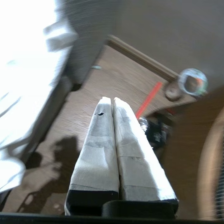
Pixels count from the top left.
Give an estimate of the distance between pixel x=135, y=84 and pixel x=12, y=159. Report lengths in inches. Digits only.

27.6

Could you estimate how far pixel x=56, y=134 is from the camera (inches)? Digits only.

34.6

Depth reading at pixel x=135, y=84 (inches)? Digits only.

37.6

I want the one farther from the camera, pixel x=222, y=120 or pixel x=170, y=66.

pixel x=170, y=66

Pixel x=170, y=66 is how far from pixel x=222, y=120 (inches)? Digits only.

23.5

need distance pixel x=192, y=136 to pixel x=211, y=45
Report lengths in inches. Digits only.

15.5

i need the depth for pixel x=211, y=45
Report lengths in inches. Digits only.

24.7

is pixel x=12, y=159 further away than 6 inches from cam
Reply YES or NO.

YES

